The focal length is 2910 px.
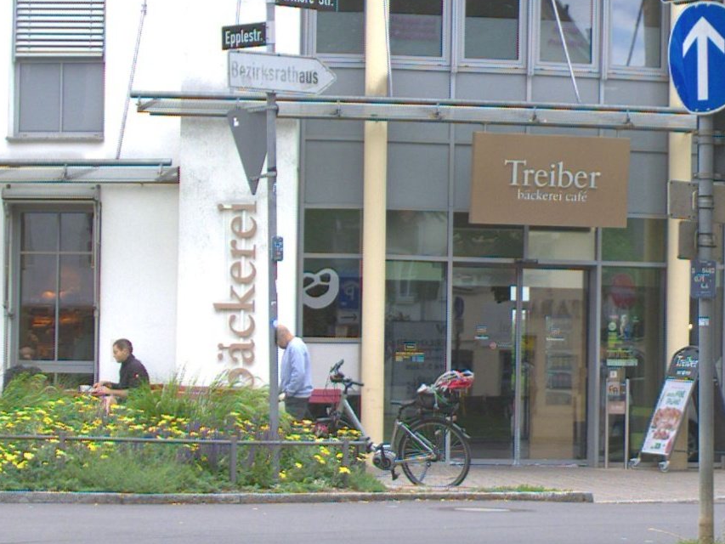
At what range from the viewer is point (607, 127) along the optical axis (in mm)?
31175

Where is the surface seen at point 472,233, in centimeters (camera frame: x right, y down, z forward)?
(124, -43, 3262)

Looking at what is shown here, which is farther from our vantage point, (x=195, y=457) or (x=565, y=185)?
(x=565, y=185)

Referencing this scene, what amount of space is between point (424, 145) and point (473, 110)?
6.21 feet

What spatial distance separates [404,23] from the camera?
32312mm

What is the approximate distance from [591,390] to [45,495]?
13.5m

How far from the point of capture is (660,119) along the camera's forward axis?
31294 millimetres

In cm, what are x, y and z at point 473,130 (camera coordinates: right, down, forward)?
(125, -158, 3271)

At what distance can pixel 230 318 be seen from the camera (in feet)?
105

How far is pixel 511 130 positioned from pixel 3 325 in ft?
25.3

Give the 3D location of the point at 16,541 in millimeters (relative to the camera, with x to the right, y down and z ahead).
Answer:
(-2181, 1695, 18396)

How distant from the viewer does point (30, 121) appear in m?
32.9

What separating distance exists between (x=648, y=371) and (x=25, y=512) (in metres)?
13.2

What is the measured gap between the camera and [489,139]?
108ft

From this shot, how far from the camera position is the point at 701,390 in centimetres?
3254

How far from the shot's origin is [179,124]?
32475mm

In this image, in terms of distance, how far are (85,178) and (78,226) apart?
4.72 m

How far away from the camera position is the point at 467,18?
37.9m

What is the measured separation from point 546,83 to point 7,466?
38.4ft

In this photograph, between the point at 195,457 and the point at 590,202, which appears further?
the point at 590,202
